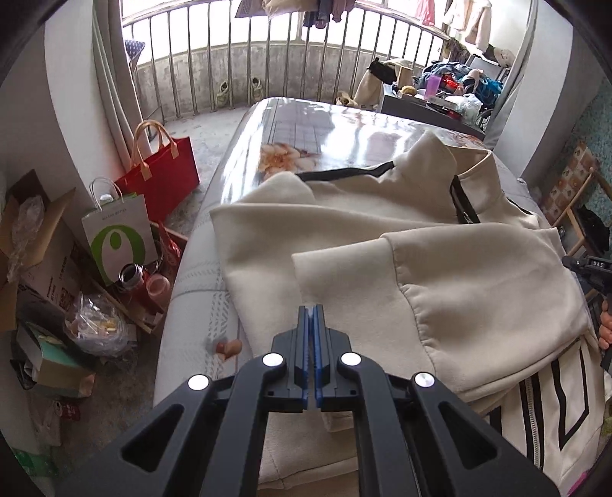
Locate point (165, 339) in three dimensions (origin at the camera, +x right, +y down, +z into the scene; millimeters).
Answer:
(-103, 60, 144)

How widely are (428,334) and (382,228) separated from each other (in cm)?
9.2

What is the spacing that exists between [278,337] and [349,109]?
0.475 m

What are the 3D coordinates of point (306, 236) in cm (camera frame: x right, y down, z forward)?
(0.1, -1.5, 17.3)

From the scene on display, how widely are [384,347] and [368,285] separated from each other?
0.130ft

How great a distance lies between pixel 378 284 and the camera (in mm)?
142

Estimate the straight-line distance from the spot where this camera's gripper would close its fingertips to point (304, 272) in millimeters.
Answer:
28

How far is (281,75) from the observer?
57.34 inches

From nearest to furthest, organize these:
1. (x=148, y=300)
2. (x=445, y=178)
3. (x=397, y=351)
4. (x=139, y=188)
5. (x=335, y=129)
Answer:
(x=397, y=351)
(x=445, y=178)
(x=335, y=129)
(x=148, y=300)
(x=139, y=188)

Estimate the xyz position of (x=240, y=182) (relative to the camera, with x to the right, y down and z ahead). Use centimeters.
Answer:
(-6.9, -8.0, 23.2)

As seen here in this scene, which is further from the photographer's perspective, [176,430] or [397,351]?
[397,351]

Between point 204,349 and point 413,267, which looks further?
point 413,267

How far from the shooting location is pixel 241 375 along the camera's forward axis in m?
0.066

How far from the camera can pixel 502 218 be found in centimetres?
23.7

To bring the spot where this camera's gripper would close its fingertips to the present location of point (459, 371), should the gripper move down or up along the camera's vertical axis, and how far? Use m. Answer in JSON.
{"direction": "down", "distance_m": 0.037}

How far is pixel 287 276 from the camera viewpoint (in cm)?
15.7

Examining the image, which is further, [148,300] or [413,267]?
[148,300]

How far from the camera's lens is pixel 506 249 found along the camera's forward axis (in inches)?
7.10

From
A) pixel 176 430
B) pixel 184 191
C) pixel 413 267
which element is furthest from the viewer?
pixel 184 191

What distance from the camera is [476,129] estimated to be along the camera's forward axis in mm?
794

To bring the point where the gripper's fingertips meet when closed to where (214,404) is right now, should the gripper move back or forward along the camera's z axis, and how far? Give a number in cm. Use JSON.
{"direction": "back", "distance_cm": 7.0}

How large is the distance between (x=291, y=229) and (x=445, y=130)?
527 mm

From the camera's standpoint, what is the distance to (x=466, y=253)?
169 mm

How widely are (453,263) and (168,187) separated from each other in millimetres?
945

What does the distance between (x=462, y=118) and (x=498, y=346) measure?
3.879 feet

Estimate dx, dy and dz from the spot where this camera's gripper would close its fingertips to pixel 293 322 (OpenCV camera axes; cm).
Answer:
(-0.7, 0.4, 0.6)

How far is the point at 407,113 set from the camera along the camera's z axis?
0.864 metres
